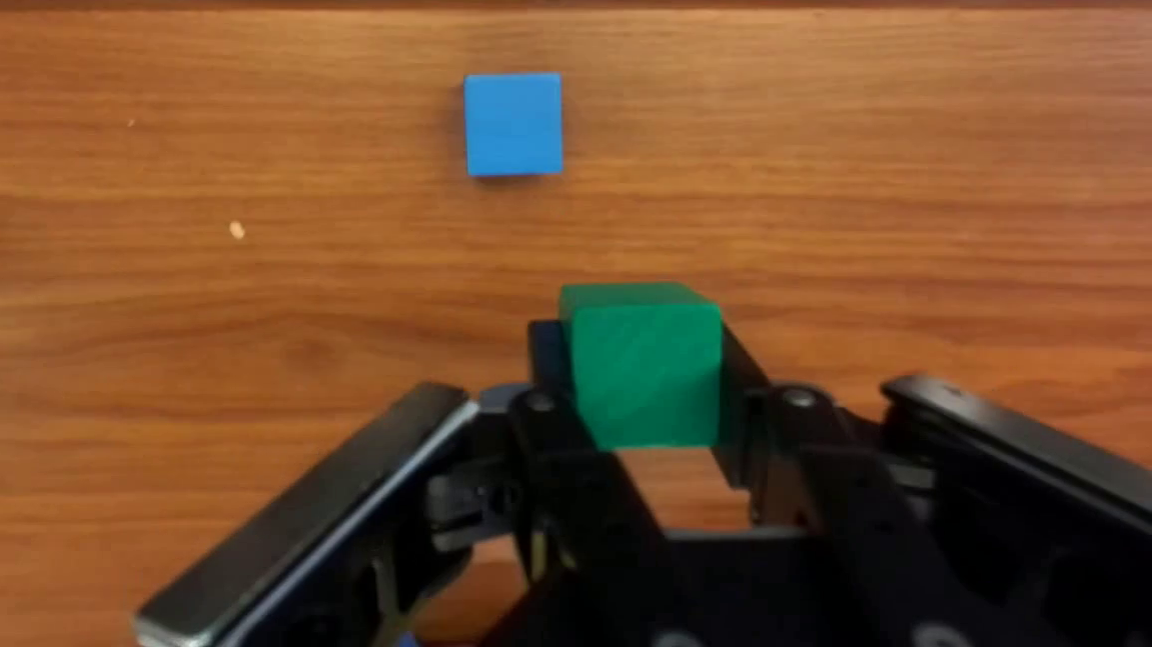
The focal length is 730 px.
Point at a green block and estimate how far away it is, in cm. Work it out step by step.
Pixel: (643, 325)
Edge pixels: (573, 368), (721, 362)
Span in the image = sqrt((721 - 573)^2 + (368 - 362)^2) = 148 px
Physical span: about 3.0 cm
Distance from the camera = focal length * physical span / span in the image = 730 * 3.0 / 148 = 14.8 cm
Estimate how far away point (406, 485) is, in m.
0.108
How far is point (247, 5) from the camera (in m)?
0.241
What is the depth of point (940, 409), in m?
0.122
